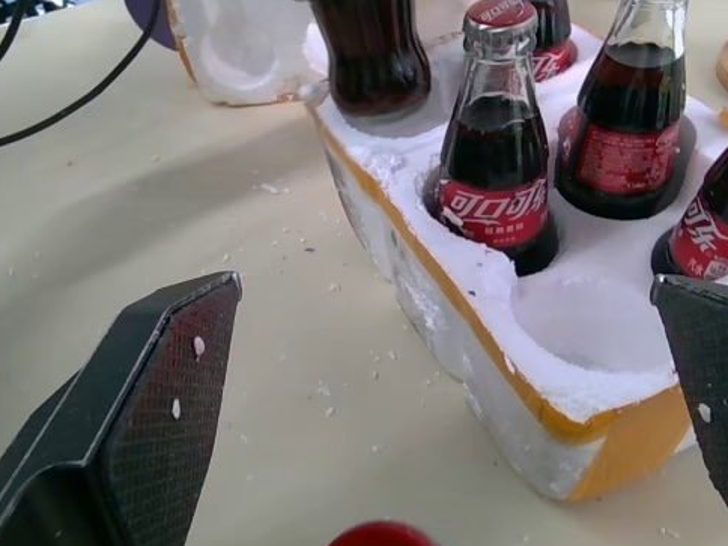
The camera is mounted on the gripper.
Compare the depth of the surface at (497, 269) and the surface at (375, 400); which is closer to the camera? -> The surface at (497, 269)
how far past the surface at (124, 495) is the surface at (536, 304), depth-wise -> 7.9 inches
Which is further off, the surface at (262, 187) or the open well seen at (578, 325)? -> The surface at (262, 187)
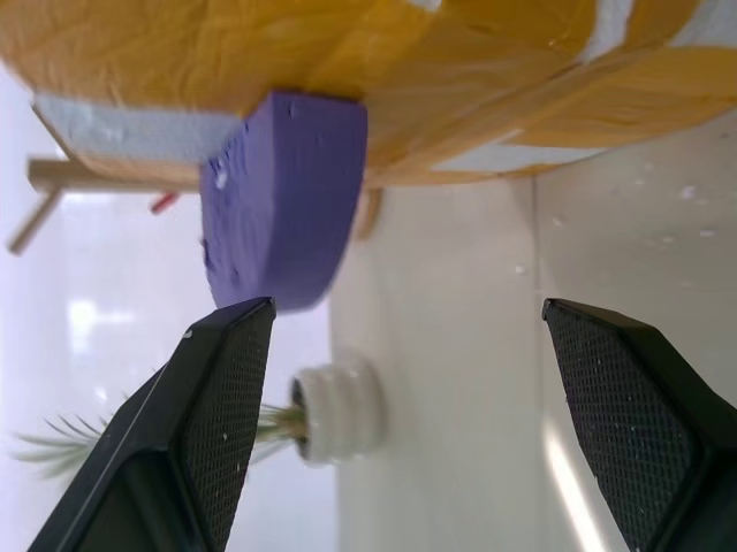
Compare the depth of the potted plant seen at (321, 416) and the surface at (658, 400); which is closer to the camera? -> The surface at (658, 400)
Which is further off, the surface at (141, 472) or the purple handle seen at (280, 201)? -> The purple handle seen at (280, 201)
